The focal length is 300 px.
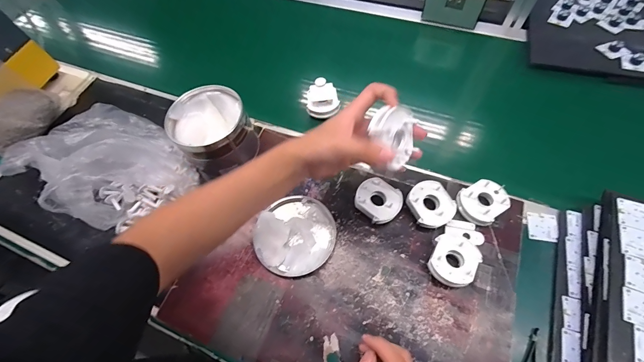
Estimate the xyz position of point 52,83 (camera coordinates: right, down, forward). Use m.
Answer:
(-0.625, -0.226, 0.689)

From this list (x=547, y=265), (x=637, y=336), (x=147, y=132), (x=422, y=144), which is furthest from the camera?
(x=422, y=144)

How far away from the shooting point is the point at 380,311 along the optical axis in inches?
16.46

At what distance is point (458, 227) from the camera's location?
46.3 centimetres

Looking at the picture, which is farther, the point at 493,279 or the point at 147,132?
the point at 147,132

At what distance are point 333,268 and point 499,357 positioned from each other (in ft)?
0.799

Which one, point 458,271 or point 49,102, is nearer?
point 458,271

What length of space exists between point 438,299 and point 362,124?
27.3 cm

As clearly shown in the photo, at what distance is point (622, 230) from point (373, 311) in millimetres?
357

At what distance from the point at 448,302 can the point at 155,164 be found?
512mm

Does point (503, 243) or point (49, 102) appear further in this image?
point (49, 102)

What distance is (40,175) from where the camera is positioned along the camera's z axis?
0.570 metres

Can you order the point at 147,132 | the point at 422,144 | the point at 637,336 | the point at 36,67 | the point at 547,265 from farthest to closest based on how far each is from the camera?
the point at 422,144 > the point at 36,67 > the point at 147,132 > the point at 547,265 > the point at 637,336

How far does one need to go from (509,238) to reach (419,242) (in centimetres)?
13.5

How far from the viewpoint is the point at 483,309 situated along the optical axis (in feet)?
1.351

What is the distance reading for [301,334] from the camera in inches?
16.40

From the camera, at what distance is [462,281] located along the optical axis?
1.306 ft

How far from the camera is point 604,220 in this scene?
42.8cm

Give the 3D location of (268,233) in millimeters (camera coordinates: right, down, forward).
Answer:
(-85, 85, 476)

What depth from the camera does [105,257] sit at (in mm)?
303

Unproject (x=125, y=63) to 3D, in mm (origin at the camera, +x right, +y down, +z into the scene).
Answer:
(-938, -564, 1421)

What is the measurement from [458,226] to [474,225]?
0.023m

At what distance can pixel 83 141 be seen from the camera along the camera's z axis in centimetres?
50.2
